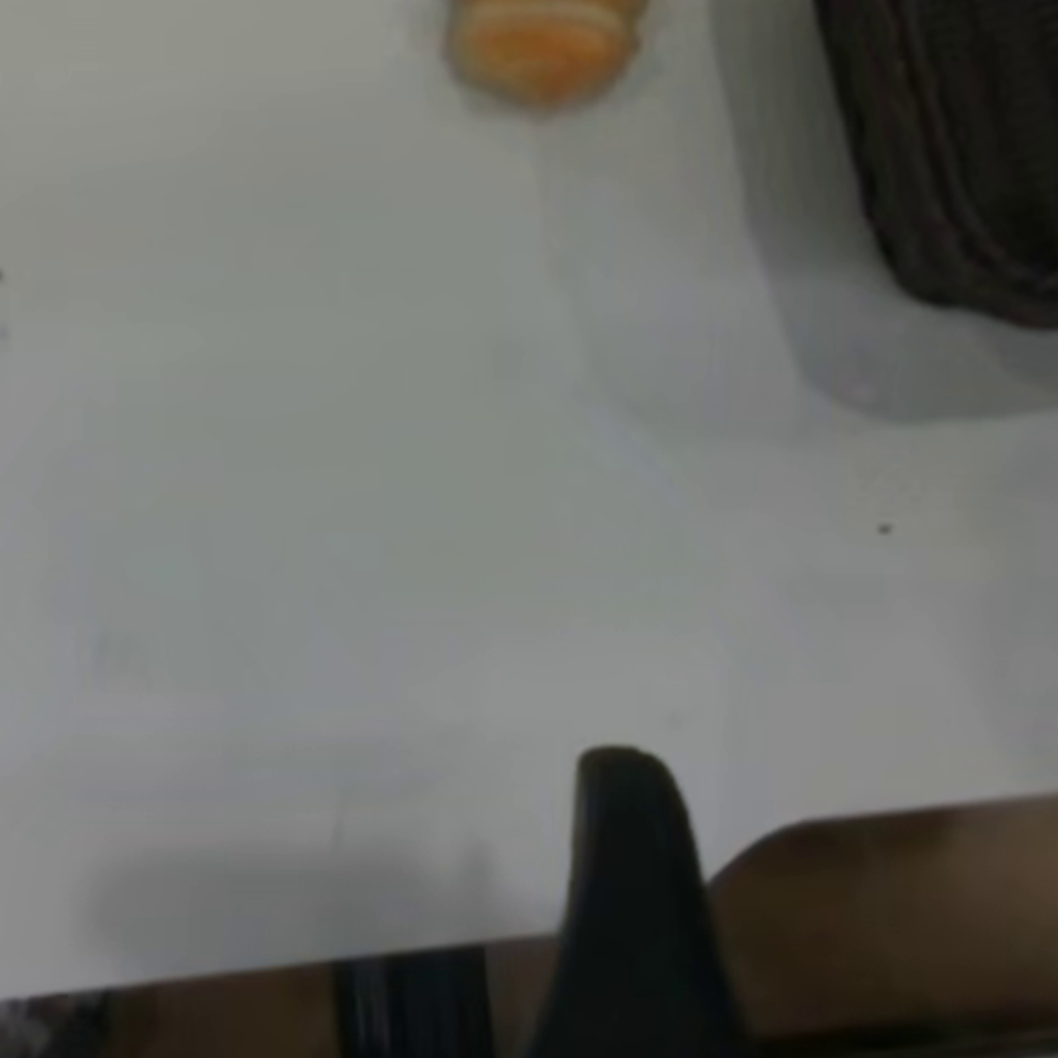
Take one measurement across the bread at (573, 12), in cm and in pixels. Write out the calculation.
Actual span ≈ 6.2 cm
Endpoints: (451, 12), (643, 12)
Span in pixels = 643 - 451 = 192 px
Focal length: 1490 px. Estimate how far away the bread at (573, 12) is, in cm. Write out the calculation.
Depth = focal length × actual span / span in pixels = 1490 × 6.2 / 192 = 48.1 cm
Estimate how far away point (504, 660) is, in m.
0.47
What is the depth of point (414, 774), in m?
0.47
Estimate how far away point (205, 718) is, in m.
0.47
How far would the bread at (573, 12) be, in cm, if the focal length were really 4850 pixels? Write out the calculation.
Depth = focal length × actual span / span in pixels = 4850 × 6.2 / 192 = 156.6 cm
